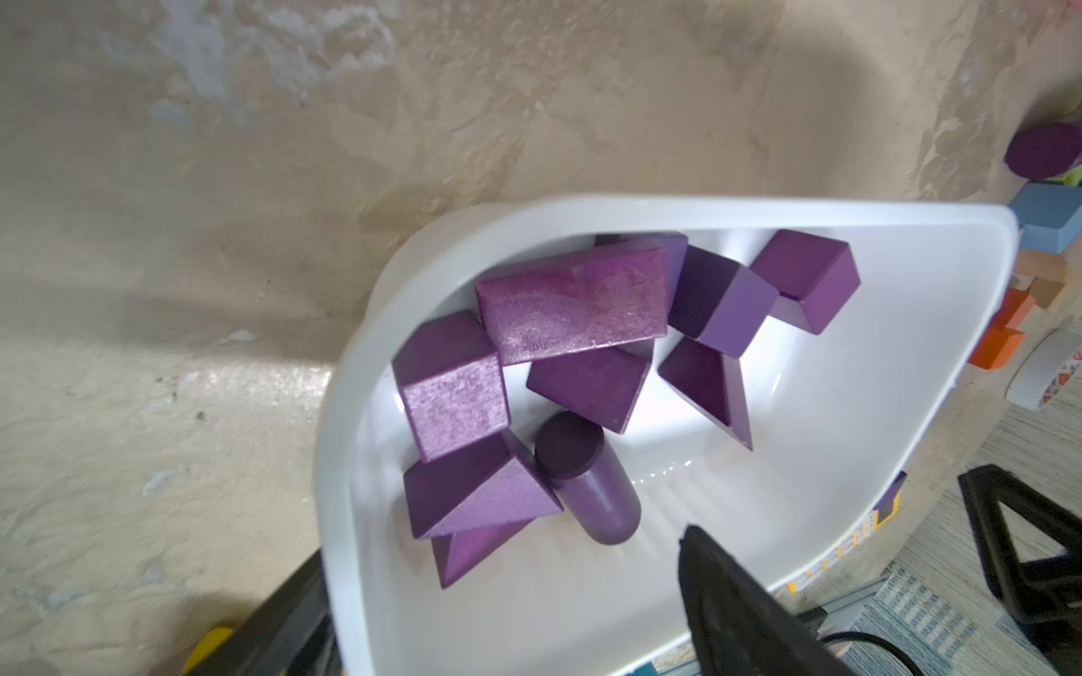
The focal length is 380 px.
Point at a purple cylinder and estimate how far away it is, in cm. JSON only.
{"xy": [584, 472], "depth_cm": 14.0}
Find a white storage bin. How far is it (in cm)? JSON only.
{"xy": [772, 505], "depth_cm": 20.0}
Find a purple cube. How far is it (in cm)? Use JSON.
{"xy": [809, 266], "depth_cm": 15.2}
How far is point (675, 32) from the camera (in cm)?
12.3
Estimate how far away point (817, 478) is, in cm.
19.9
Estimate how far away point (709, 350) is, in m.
0.159
